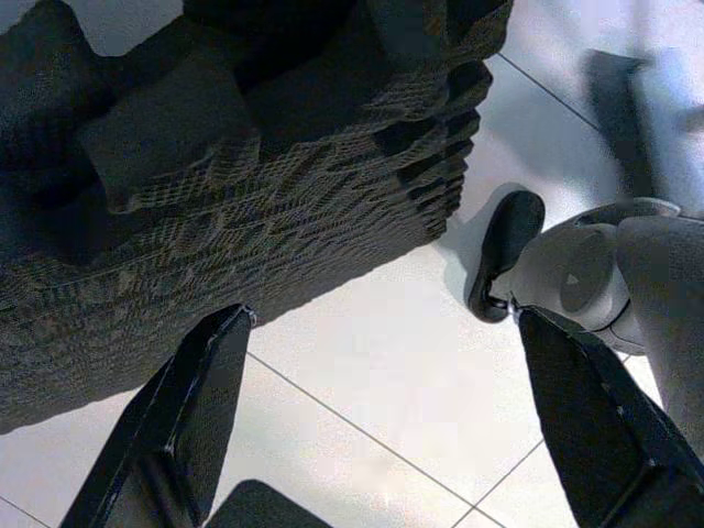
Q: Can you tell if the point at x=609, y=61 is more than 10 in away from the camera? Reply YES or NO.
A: YES
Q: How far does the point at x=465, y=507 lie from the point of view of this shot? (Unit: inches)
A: 29.0 in from the camera.
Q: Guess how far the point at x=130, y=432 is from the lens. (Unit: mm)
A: It's about 70 mm away.
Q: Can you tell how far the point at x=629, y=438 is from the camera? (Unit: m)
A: About 0.070 m.
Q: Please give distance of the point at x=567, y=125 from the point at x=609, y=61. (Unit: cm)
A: approx 9.4 cm
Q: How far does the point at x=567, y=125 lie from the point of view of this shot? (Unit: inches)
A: The point at x=567, y=125 sits about 23.7 in away.
